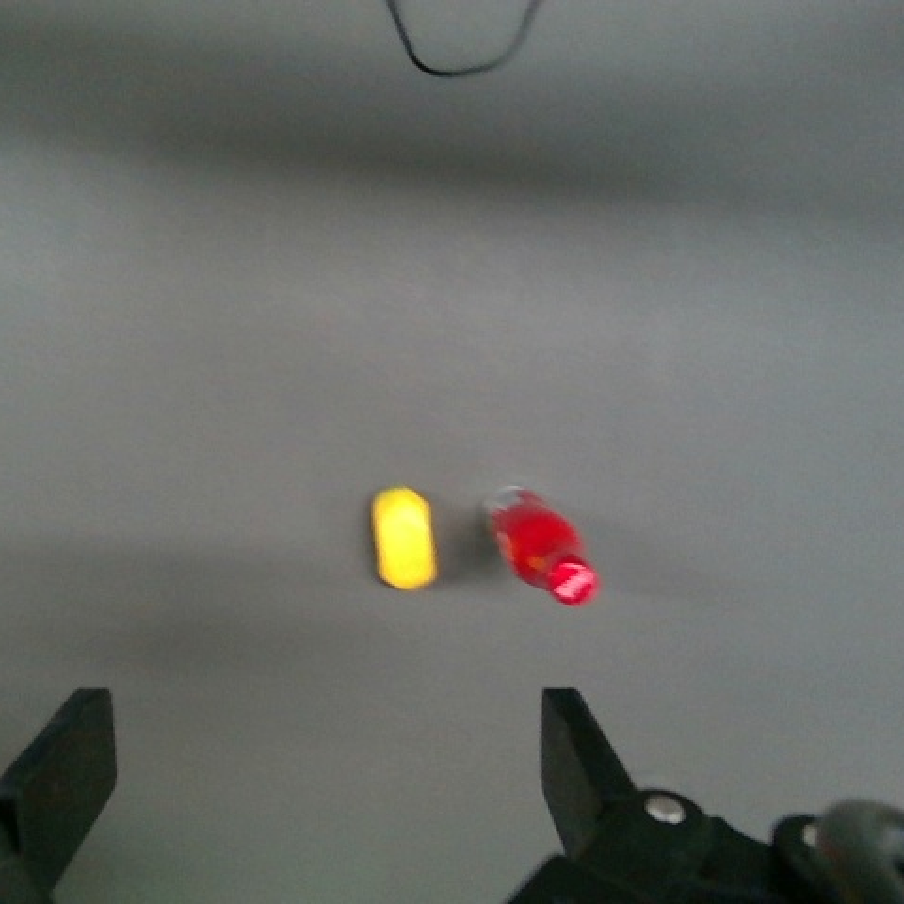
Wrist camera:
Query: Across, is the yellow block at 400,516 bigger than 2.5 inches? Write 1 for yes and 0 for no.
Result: 0
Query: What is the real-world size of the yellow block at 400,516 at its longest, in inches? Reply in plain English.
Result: I make the yellow block at 400,516 about 3.1 inches.
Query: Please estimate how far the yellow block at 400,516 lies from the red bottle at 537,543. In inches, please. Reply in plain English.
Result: The distance is about 4.9 inches.
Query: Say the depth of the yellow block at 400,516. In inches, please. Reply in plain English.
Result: 21.8 inches, roughly.
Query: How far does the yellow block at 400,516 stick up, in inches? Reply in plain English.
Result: It stands 1.9 inches high.
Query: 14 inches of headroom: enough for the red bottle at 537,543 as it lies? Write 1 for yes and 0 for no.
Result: 1
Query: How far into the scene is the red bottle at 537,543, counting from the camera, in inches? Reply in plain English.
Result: Estimated at 18.1 inches.
